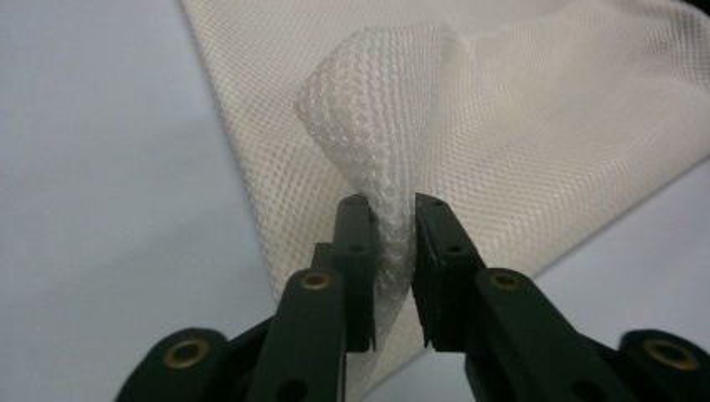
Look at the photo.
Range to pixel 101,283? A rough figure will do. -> 148 mm.
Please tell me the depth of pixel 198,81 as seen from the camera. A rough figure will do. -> 206 mm.
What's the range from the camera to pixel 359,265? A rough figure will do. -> 77 mm.
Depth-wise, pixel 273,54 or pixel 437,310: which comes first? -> Pixel 437,310.
